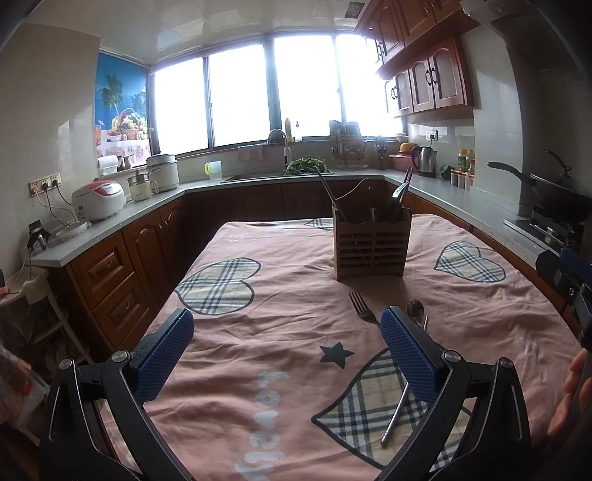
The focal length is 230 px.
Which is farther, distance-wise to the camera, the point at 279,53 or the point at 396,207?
the point at 279,53

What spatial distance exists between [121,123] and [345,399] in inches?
94.08

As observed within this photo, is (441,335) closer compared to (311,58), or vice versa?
(441,335)

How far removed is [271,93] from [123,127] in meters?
1.464

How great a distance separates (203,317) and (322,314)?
194 mm

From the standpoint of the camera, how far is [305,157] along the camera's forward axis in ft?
5.670

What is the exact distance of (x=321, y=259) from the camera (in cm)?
51.0

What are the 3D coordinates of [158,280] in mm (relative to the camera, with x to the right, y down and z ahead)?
(-753, 225, 1201)

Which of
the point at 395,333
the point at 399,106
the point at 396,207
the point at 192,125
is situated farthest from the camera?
the point at 192,125

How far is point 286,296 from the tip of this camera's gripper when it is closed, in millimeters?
269

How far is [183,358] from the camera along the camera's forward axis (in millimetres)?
268

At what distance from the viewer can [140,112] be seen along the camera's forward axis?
172.5 cm

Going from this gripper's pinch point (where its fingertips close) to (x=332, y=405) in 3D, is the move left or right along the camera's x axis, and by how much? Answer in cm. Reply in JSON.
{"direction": "right", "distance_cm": 5.3}

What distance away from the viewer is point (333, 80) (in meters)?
1.798

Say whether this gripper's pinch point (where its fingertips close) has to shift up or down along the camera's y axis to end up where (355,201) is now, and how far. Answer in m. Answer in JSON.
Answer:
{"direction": "up", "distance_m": 0.117}

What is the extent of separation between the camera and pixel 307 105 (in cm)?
192.1

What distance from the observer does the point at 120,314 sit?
846 millimetres

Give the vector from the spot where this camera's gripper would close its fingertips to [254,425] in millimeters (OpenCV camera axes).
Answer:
(-32, 157, 51)

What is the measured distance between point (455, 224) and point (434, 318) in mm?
584

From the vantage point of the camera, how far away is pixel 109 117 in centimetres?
130.0

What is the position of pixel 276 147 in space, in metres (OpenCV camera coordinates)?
(-0.075, -0.838, 1.881)

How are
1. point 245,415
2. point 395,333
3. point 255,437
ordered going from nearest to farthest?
point 395,333 < point 255,437 < point 245,415

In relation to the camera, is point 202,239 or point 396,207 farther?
point 202,239

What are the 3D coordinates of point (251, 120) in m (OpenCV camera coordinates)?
(-0.329, -1.203, 2.013)

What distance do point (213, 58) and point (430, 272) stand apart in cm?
261.8

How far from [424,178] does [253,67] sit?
6.202 feet

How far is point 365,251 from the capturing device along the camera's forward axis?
0.410 metres
